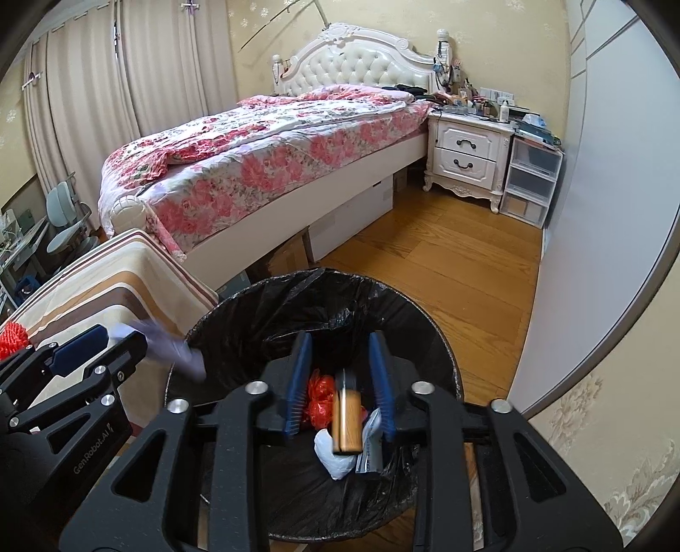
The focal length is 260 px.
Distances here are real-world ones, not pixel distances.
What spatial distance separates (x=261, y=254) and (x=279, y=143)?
367mm

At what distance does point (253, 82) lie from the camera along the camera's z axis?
241.5 cm

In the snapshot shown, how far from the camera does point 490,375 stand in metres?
0.689

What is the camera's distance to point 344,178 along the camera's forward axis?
39.58 inches

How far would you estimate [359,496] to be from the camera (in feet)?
0.549

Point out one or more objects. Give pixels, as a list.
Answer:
- brown bottle (347, 421)

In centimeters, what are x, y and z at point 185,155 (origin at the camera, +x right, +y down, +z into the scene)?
(-41.6, -31.8, 55.9)

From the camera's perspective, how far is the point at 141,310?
22.0 cm

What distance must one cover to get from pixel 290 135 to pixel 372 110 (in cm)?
49.4

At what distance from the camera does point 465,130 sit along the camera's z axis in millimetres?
1203

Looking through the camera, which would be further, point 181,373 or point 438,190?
point 438,190

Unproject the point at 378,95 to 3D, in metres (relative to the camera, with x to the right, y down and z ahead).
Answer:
(0.205, -0.989, 1.190)

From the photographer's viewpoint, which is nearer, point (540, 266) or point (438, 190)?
point (540, 266)

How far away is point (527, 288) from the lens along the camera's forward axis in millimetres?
928

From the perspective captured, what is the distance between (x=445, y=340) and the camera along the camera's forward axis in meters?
0.205

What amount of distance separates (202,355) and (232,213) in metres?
0.537

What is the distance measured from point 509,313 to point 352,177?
0.842m

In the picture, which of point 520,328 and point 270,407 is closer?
point 270,407
